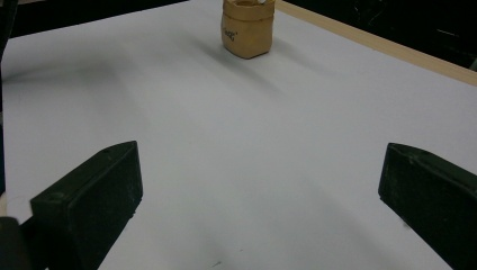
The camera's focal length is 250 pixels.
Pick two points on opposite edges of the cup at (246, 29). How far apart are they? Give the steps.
Physical size ≈ 7.6 cm
Edges: (221, 29), (272, 29)
Size in the image = 272 - 221 = 51 px
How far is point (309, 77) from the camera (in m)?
0.33
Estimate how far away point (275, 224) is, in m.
0.19
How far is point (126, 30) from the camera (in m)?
0.46
